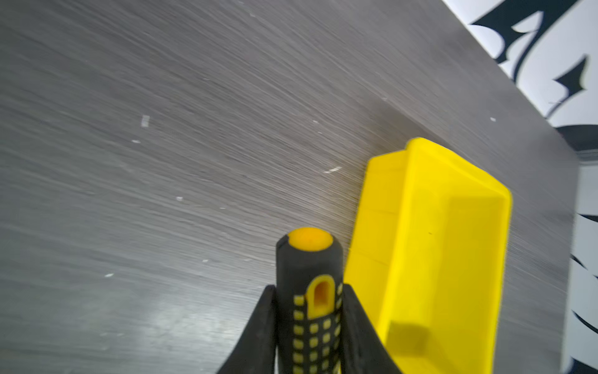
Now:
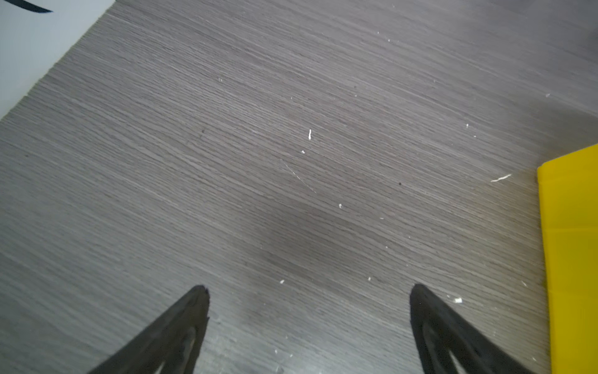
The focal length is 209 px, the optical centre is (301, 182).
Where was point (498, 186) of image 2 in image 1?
[329, 176]
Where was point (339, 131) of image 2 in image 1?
[185, 119]
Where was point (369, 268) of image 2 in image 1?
[206, 252]
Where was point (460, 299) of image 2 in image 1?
hidden
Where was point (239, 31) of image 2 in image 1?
out of view
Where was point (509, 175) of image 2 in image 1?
[339, 167]
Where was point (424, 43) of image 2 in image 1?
[291, 28]
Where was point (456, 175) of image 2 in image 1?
[296, 167]
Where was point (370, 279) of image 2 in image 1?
[206, 261]
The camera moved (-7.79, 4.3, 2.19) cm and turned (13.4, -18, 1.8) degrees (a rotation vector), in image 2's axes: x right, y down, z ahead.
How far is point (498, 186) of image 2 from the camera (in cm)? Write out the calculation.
Same point in image 1: (329, 176)
Lens distortion: small
Without the rotation = (329, 176) rotated by (-13.4, 18, -1.8) degrees = (404, 226)
Shift in x = 404 - 498 = -94 px
Pixels from centre = 404 - 301 = 103 px
Depth = (focal length × move right - pixels from centre × move ahead) / shift = (209 × (-7.79) - 103 × 2.19) / (-94) = (-1628.11 - 225.57) / (-94) = -1853.68 / (-94) = 19.7 cm
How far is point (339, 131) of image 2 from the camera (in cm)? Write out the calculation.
Same point in image 1: (185, 119)
Lens distortion: small
Without the rotation = (185, 119) rotated by (-13.4, 18, -1.8) degrees = (262, 176)
Shift in x = 262 - 339 = -77 px
Pixels from centre = 262 - 301 = -39 px
Depth = (focal length × move right - pixels from centre × move ahead) / shift = (209 × (-7.79) - (-39) × 2.19) / (-77) = (-1628.11 - (-85.41)) / (-77) = -1542.7 / (-77) = 20.0 cm
